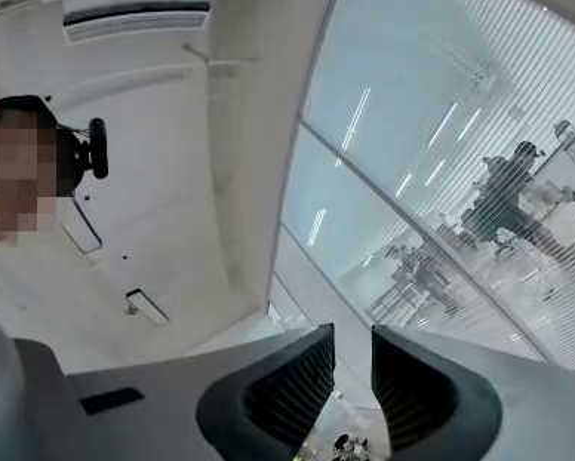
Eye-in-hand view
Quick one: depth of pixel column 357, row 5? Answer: 26.9 in
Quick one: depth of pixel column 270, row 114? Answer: 58.9 in
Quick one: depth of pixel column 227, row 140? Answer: 84.9 in
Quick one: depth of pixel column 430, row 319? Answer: 41.2 in
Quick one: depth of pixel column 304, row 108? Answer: 48.2 in
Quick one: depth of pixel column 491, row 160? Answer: 21.6 in
